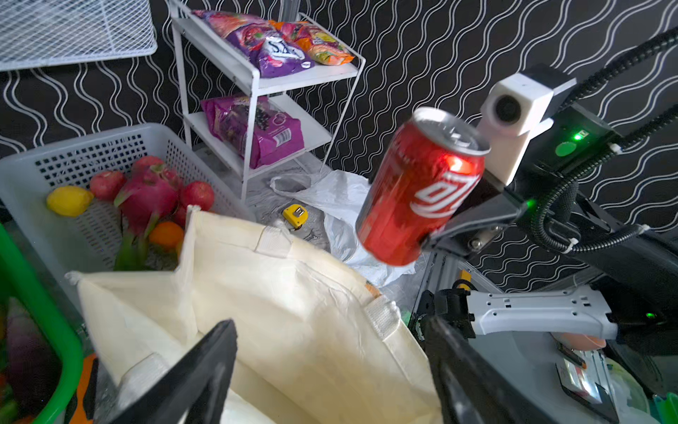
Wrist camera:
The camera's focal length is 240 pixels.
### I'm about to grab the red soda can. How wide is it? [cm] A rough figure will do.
6 centimeters

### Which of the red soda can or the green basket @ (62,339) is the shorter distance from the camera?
the red soda can

